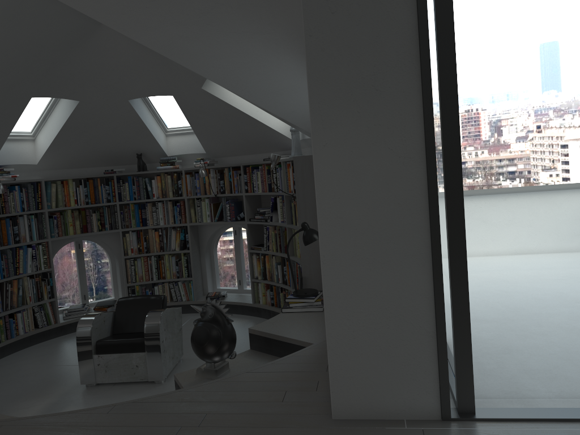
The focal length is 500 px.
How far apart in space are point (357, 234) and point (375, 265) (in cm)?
17

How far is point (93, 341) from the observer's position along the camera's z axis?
15.8 ft

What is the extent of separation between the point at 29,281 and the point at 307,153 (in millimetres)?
3821

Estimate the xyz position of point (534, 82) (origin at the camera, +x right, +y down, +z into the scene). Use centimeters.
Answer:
(805, -394, 1649)

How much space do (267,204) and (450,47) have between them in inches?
184

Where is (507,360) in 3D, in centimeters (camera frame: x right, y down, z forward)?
(131, 95, 302)

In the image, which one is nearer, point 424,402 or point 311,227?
point 424,402

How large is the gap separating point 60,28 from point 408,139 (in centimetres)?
386

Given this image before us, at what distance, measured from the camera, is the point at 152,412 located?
270 centimetres

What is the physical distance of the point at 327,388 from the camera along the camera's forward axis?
2.83 m

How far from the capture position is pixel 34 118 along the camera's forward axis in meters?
19.1

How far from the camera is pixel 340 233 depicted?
7.89 feet

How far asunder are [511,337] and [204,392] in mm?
2048

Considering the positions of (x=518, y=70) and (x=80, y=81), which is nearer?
(x=80, y=81)

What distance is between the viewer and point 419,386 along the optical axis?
7.89 ft

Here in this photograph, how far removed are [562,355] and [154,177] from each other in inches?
226

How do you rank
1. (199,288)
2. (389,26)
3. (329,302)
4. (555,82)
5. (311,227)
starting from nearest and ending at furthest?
(389,26), (329,302), (311,227), (199,288), (555,82)

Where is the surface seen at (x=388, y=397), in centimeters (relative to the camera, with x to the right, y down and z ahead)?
(48, 94, 243)

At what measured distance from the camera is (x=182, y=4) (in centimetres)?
292

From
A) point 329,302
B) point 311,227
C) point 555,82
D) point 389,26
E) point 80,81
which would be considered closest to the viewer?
point 389,26

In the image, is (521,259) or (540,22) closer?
(521,259)

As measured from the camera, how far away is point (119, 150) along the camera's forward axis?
22.7ft

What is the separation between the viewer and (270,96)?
387 cm
